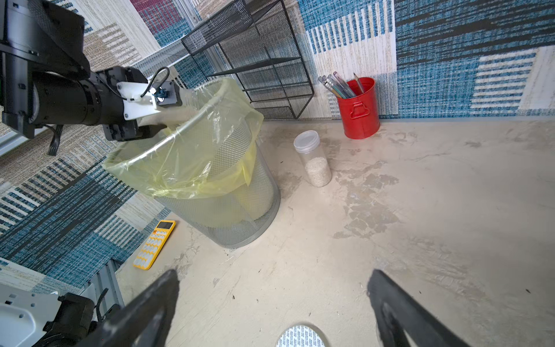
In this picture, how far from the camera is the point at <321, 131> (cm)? ~62.5 cm
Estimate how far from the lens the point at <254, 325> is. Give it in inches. ~13.0 in
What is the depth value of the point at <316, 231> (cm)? ~39.7 cm
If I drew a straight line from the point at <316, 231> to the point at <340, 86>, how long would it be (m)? ~0.302 m
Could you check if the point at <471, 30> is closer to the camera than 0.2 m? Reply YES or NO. NO
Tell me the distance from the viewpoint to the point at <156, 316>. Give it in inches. ~3.2 in
